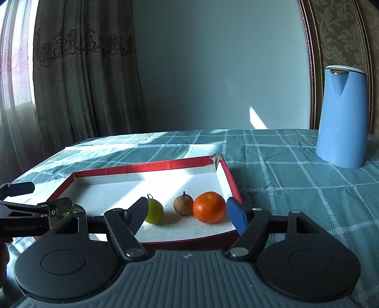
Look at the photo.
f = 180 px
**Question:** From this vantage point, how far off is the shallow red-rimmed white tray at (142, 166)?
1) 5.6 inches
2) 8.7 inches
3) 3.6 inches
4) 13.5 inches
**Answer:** 4

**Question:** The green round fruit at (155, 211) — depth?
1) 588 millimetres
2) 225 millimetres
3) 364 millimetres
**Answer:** 2

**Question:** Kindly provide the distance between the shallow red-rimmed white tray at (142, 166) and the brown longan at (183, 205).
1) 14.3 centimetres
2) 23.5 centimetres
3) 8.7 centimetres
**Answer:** 1

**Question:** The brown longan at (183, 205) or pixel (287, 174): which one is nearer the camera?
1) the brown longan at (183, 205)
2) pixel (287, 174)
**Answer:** 1

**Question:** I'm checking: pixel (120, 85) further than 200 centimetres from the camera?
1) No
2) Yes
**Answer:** 1

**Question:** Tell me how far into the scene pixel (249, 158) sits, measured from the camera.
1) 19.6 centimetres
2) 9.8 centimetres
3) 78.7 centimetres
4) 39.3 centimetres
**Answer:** 4

